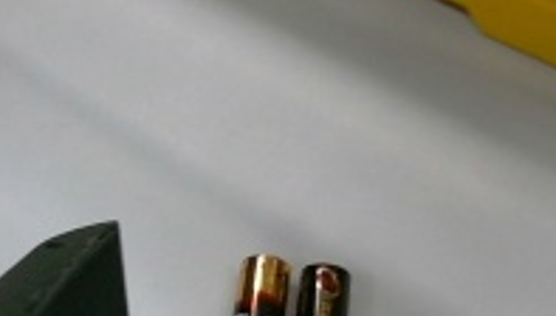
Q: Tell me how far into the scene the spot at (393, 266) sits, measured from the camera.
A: about 17.3 centimetres
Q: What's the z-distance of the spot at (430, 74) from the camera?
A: about 21.4 centimetres
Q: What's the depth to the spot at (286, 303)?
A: about 16.3 centimetres
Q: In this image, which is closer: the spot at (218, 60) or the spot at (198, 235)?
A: the spot at (198, 235)
